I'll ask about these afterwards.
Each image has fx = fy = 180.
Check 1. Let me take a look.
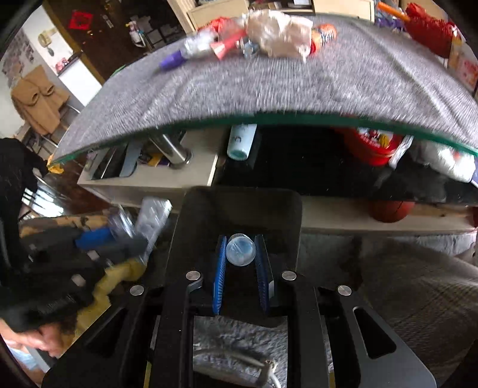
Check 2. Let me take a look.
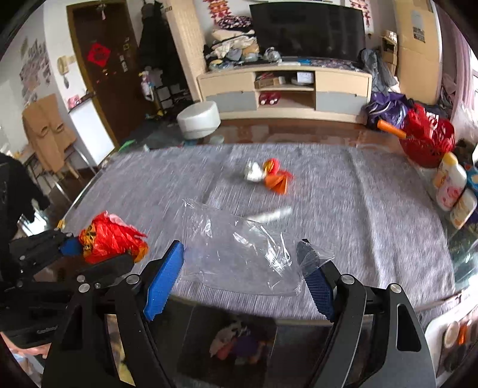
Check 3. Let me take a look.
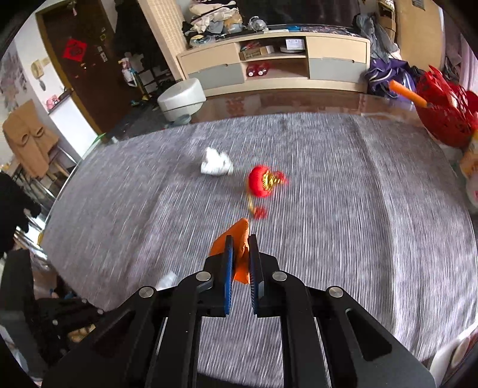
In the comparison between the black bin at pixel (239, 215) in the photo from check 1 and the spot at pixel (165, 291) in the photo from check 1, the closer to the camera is the spot at pixel (165, 291) in the photo from check 1.
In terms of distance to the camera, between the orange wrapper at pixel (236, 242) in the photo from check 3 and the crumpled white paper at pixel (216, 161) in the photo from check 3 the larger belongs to the crumpled white paper.
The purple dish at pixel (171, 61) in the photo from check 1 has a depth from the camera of 242 millimetres.
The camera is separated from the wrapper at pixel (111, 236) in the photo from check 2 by 116 millimetres.
